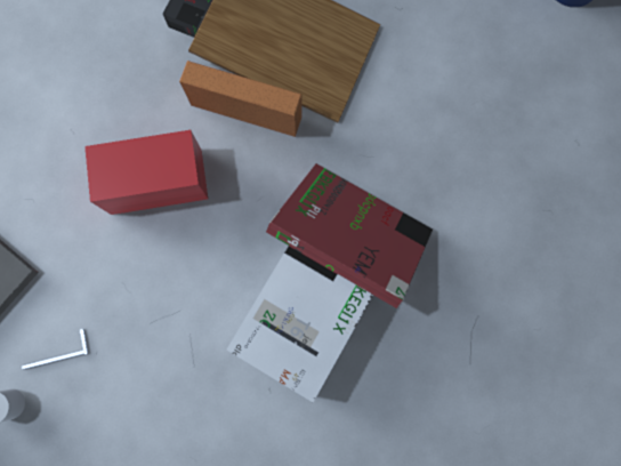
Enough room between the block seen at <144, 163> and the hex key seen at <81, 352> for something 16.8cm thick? no
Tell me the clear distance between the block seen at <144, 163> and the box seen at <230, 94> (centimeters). 3.1cm
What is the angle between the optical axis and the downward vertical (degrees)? 10°
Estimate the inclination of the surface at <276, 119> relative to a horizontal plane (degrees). 90°
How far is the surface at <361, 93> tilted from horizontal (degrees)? 0°
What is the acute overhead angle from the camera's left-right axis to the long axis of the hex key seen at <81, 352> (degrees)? 14°
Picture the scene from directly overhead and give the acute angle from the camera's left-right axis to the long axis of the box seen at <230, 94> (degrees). 17°
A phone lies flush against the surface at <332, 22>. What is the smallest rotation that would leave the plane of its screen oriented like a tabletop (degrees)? 11°
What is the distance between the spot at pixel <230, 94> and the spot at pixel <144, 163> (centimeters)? 7.6cm
